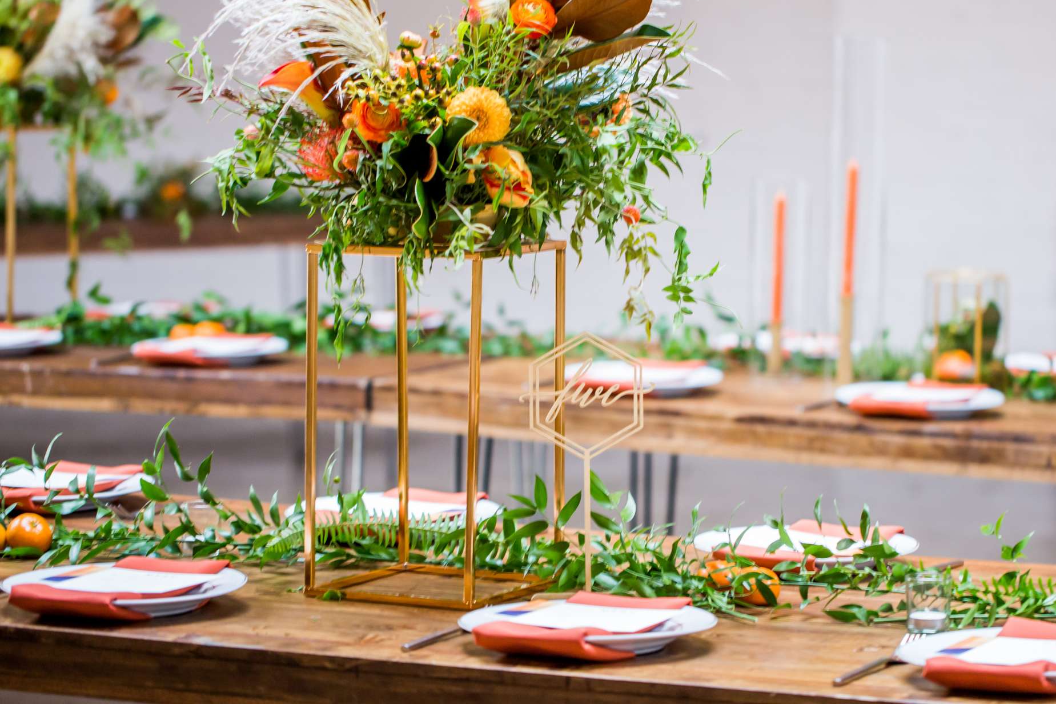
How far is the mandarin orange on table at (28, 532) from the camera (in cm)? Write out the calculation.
Endpoints: (4, 532), (52, 532)
True size: about 5.6 cm
Size in the image = 52 - 4 = 48 px
Focal length: about 3440 px
Distance = focal length * true size / size in the image = 3440 * 5.6 / 48 = 401.3 cm
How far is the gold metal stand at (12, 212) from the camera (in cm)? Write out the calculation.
Endpoints: (14, 126), (12, 318)
True size: about 33.4 cm
Size in the image = sqrt((14 - 12)^2 + (318 - 126)^2) = 192 px
Distance = focal length * true size / size in the image = 3440 * 33.4 / 192 = 598.4 cm
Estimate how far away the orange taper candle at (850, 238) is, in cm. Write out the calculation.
Endpoints: (853, 161), (846, 298)
True size: about 20.7 cm
Size in the image = sqrt((853 - 846)^2 + (298 - 161)^2) = 137 px
Distance = focal length * true size / size in the image = 3440 * 20.7 / 137 = 519.8 cm
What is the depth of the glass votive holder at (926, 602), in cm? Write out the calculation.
Endpoints: (928, 570), (928, 634)
True size: about 6.9 cm
Size in the image = 634 - 570 = 64 px
Distance = focal length * true size / size in the image = 3440 * 6.9 / 64 = 370.9 cm
